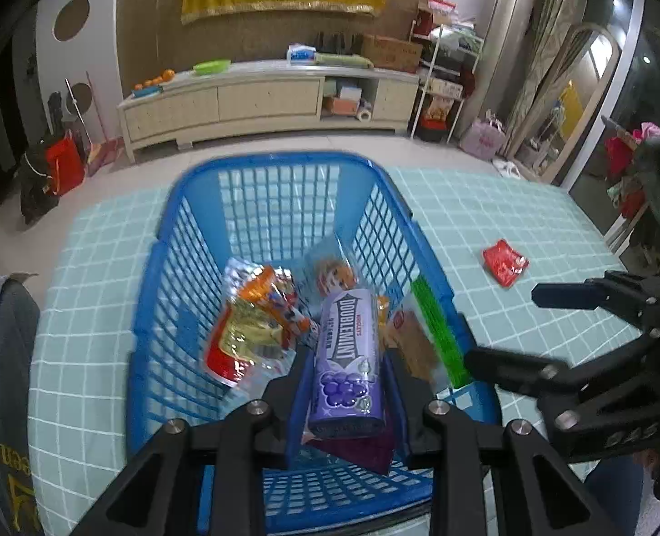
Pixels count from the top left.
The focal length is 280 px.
the spot at pixel x=214, y=380 depth	198 millimeters.
the spot at pixel x=410, y=205–the spot at pixel x=214, y=380 distance	360 millimeters.
estimated depth of the spot at pixel x=427, y=416	68 millimeters.
depth reading for the spot at pixel x=437, y=65	1239 millimeters.
the spot at pixel x=437, y=65 to the spot at pixel x=427, y=416 dist	1817 millimeters.
dist the spot at pixel x=395, y=67 to the spot at pixel x=197, y=290	1712 millimeters.
